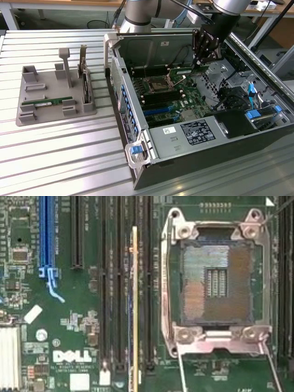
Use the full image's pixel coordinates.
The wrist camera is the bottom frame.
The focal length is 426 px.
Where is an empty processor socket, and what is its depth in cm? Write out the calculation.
Location: (218, 283)
Opposite edges: (215, 221), (215, 348)
Apparent size = 348 - 221 = 127 px
Actual size ≈ 8.7 cm
Depth = focal length * actual size / apparent size = 426 * 8.7 / 127 = 29.2 cm
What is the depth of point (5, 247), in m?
0.291
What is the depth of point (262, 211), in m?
0.295
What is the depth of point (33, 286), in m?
0.293
